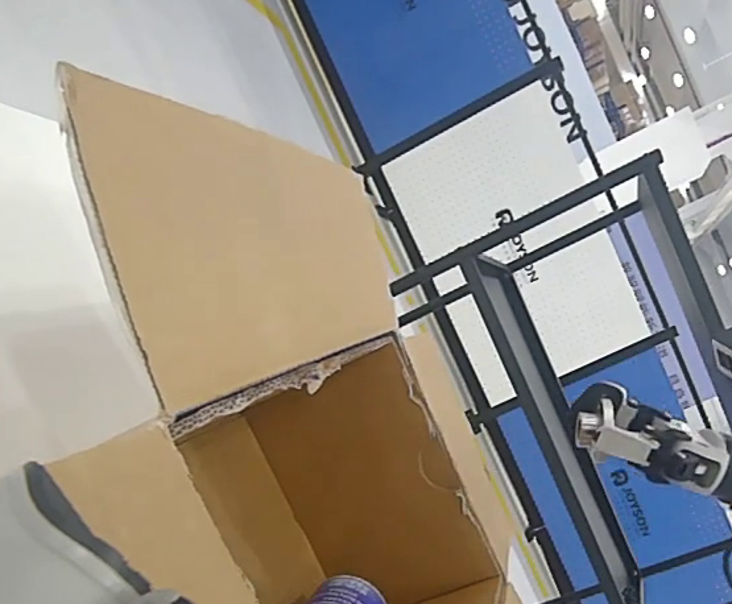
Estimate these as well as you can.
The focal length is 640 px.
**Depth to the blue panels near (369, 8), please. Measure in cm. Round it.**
360

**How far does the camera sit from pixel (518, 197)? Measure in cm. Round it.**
324

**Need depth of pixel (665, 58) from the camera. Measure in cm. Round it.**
606

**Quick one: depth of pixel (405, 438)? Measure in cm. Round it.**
53

